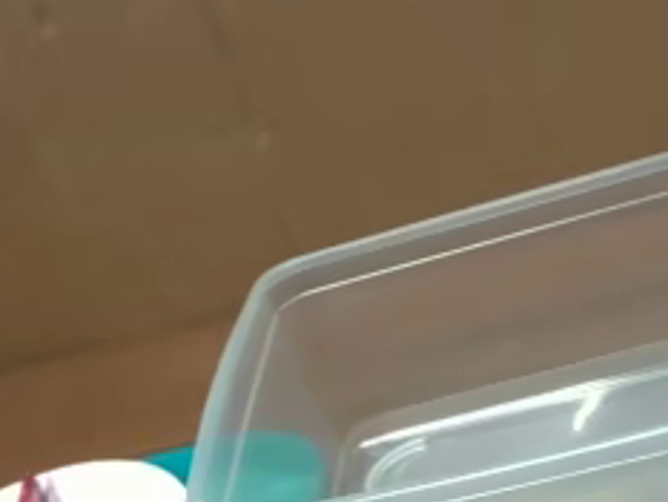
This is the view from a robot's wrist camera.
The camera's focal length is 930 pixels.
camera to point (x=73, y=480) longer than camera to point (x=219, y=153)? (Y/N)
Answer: N
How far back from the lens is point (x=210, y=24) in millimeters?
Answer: 595 mm
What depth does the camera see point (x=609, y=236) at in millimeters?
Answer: 409 mm
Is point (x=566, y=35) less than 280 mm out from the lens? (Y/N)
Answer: N
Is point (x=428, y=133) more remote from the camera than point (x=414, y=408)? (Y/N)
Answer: Y
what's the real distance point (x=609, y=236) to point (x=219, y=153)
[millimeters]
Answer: 303 mm
